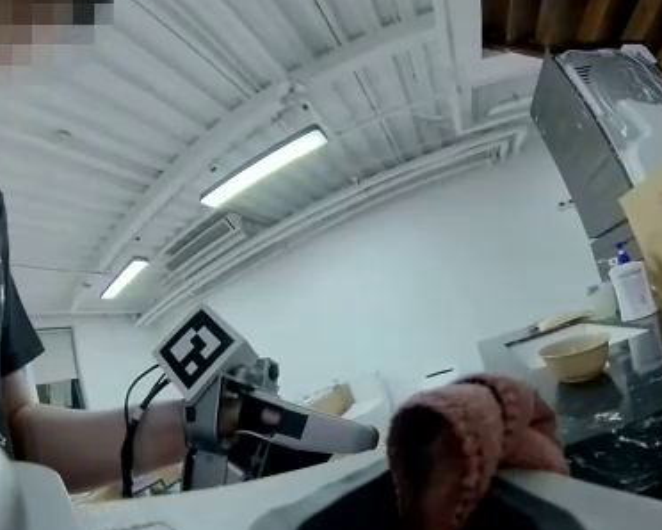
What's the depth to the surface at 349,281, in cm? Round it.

317 centimetres

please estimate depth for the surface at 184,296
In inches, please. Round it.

159 inches

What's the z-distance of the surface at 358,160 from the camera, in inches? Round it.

117 inches

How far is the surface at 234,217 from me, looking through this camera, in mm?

3240 millimetres

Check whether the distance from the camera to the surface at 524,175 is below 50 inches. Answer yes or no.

No

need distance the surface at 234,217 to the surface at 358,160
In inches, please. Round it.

60 inches

